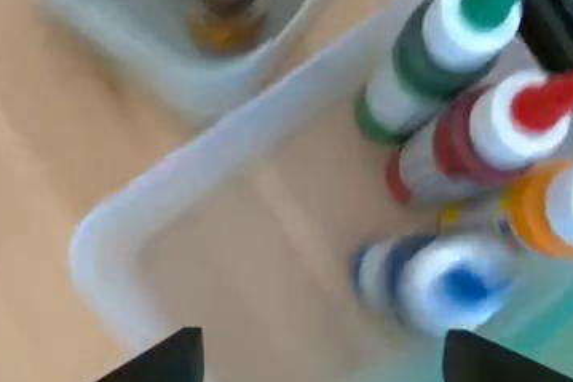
- how far forward along the tool axis is the white cap at (x=462, y=48) relative to the finger tips
- The approach-axis offset between the TCP and the white cap at (x=462, y=48) is 9 cm.
- is it lined up with the white cap at (x=462, y=48) within 3.3 cm or not
Reply YES or NO.
- NO
